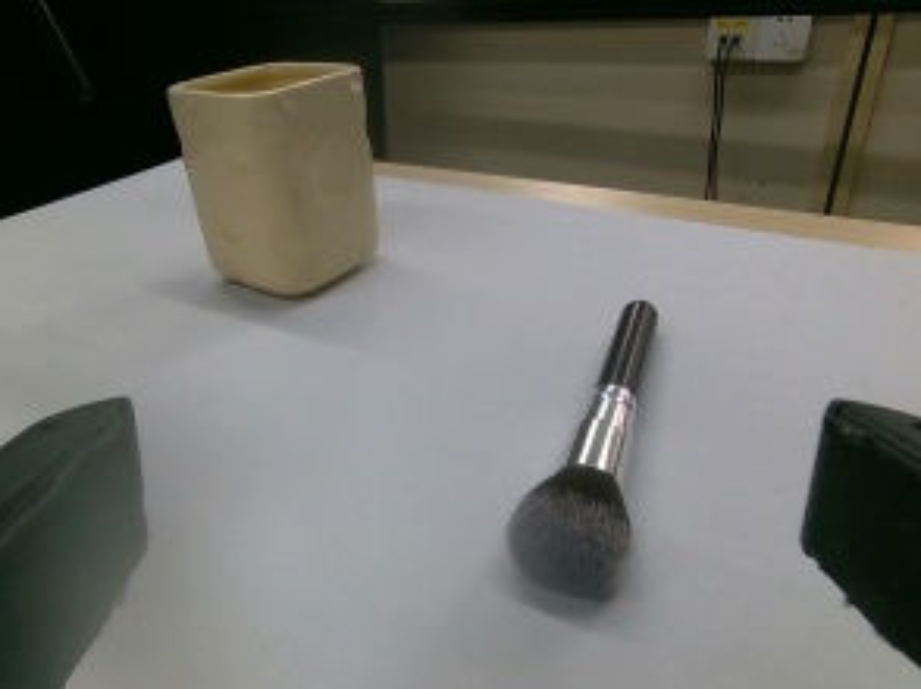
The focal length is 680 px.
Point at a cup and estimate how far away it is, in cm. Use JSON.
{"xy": [270, 117], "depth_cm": 31.8}
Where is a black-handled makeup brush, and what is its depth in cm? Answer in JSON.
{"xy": [568, 527], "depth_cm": 18.4}
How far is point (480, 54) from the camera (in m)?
1.530
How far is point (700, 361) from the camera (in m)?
0.287
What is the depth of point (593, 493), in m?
0.192
